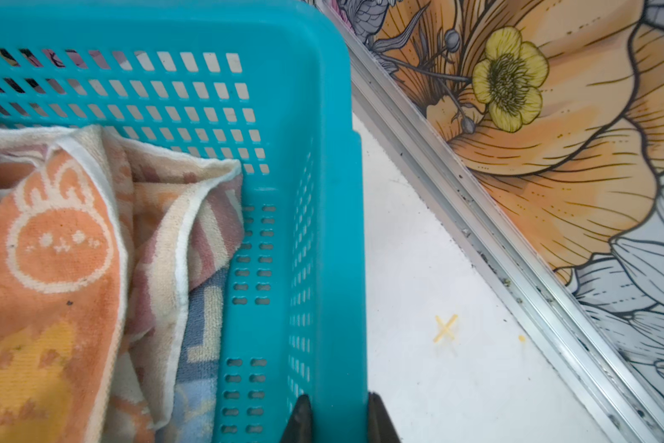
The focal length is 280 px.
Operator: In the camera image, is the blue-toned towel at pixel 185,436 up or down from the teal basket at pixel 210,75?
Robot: down
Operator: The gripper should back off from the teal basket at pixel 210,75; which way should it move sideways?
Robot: right
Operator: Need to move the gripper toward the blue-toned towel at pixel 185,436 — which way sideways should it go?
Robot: left
